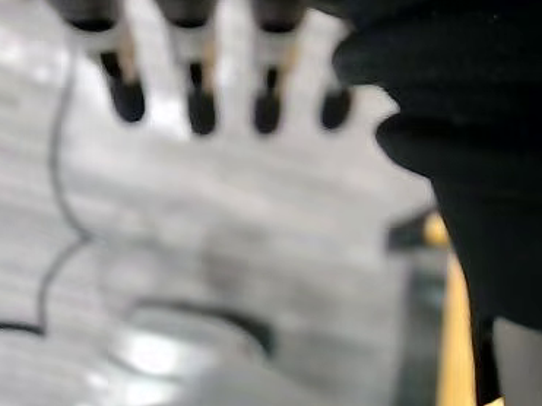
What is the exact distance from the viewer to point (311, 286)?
0.602m

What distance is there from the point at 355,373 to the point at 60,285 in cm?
39.0

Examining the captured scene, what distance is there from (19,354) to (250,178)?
0.360m

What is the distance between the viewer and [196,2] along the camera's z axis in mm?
100

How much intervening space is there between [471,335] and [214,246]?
0.503 meters

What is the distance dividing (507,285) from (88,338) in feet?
1.679

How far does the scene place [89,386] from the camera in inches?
18.85

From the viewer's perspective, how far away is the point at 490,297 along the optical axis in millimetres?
73

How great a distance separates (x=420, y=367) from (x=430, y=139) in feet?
2.032

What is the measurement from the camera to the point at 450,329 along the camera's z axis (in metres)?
0.500

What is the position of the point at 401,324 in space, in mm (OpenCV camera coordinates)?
(174, 166, 624)

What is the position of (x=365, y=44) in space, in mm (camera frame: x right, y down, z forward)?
(13, -23, 66)

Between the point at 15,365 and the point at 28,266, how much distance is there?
112 mm

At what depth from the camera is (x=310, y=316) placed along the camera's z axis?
23.22 inches

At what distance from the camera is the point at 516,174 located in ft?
0.190

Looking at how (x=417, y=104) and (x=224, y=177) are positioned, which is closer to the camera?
(x=417, y=104)

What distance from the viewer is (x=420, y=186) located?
2.271ft

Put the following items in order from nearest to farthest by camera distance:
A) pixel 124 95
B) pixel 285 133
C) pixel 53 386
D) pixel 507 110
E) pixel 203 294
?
pixel 507 110 → pixel 124 95 → pixel 53 386 → pixel 203 294 → pixel 285 133

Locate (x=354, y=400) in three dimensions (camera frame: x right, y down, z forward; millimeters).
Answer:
(105, 254, 577)

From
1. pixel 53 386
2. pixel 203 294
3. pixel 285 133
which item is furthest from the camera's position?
pixel 285 133

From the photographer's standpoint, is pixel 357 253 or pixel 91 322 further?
pixel 357 253

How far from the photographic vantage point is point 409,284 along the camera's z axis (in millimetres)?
645

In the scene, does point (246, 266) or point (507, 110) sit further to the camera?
point (246, 266)
